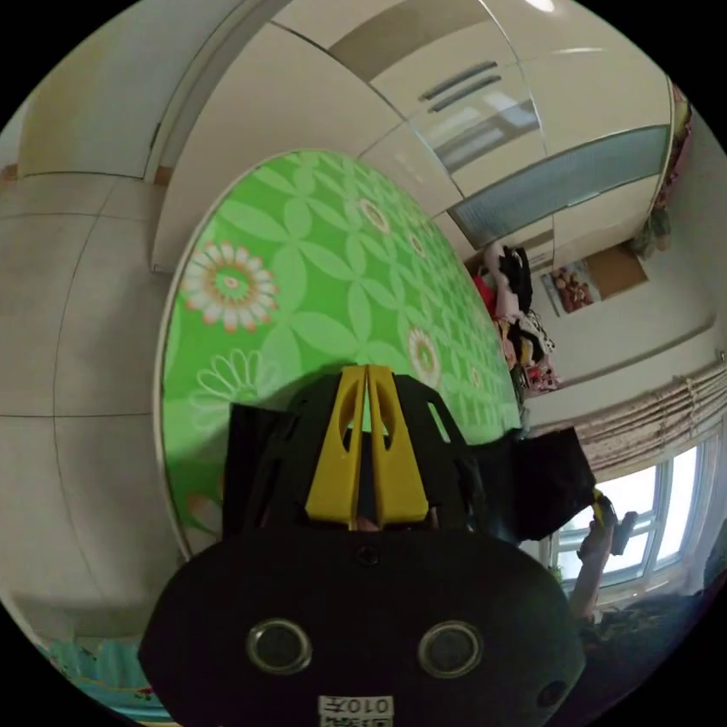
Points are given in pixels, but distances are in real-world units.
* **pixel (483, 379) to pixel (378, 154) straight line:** 3 feet.
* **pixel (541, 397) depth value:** 8 feet.
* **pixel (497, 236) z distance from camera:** 5 feet.
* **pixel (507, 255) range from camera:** 5 feet.
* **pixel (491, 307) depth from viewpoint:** 5 feet.
